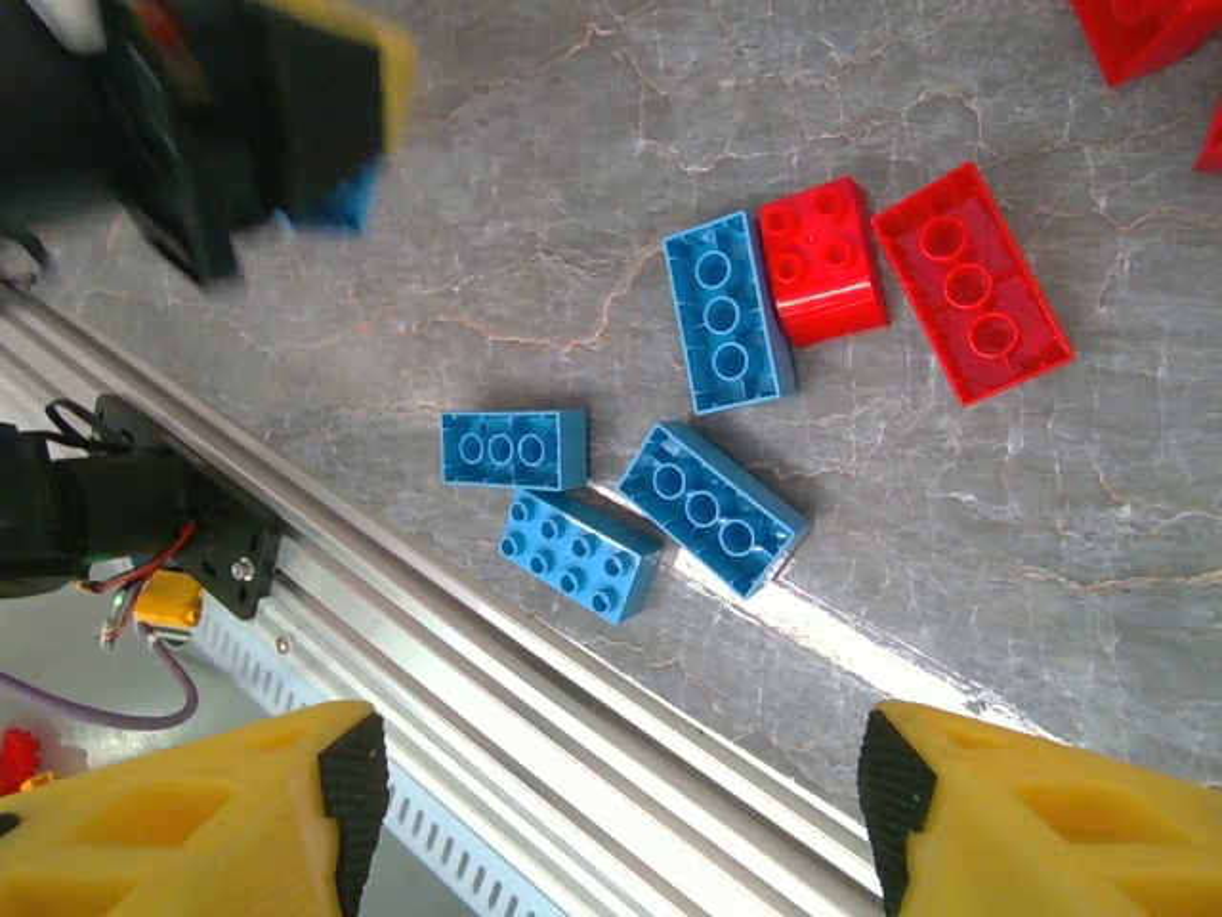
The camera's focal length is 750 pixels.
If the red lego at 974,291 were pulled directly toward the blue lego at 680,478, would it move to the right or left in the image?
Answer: Left
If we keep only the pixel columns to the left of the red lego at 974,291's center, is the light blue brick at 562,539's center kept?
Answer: Yes
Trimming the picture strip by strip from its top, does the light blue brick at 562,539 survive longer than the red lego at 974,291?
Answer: Yes
